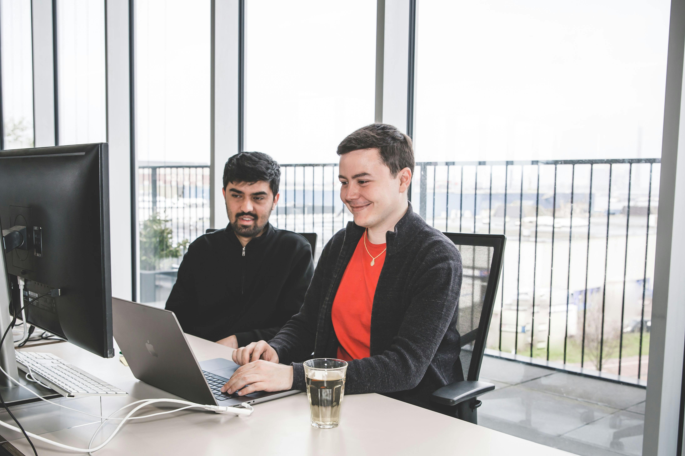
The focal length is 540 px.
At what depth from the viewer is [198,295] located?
213cm

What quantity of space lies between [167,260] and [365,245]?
8.65 ft

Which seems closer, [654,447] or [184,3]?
[654,447]

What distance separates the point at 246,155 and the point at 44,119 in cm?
336

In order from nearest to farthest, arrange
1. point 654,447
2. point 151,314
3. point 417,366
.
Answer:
point 151,314 < point 417,366 < point 654,447

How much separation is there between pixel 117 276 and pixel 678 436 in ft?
11.4

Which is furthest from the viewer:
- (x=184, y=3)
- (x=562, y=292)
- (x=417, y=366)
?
(x=184, y=3)

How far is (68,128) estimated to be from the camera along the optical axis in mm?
4584

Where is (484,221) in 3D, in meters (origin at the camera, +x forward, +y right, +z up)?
(2.27, 0.60, 0.03)

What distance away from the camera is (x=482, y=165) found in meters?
2.21

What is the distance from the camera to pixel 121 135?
12.9ft

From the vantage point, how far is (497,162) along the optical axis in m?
2.16

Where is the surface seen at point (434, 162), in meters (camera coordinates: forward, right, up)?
(2.36, 0.40, 0.29)

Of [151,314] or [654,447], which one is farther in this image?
[654,447]

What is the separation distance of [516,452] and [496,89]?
5.23 feet

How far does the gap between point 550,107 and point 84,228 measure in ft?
5.43

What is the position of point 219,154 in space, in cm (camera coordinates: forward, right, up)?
(317, -72, 43)

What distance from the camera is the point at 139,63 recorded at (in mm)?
3936

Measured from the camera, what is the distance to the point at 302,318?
164 centimetres

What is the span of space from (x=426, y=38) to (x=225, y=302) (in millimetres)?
1423

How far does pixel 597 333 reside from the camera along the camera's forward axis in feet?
6.62

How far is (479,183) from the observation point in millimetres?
2224

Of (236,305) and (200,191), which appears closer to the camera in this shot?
(236,305)
